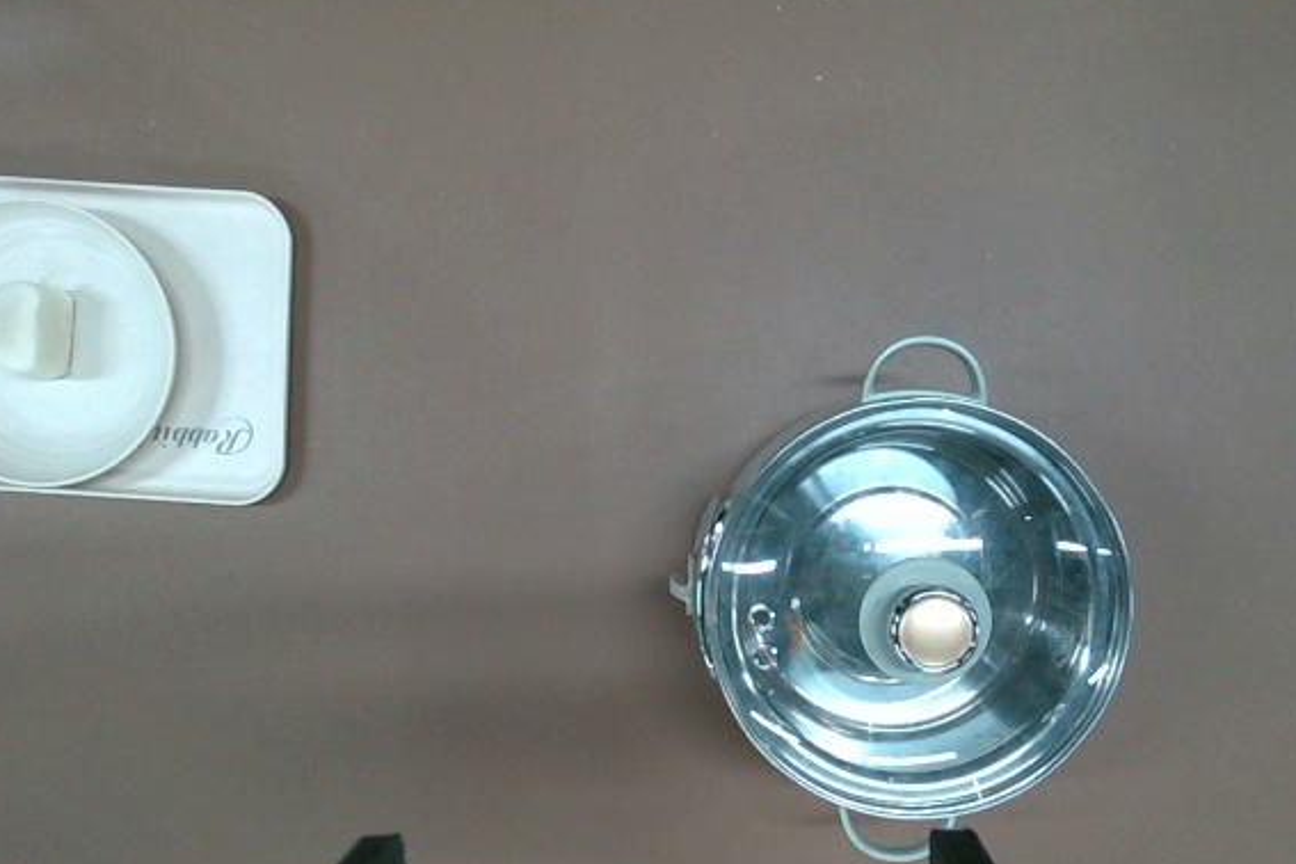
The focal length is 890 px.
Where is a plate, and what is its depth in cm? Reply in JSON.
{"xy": [60, 430], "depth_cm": 63.0}
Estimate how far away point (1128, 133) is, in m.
0.600
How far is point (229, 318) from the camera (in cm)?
62.3
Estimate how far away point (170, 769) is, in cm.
65.1
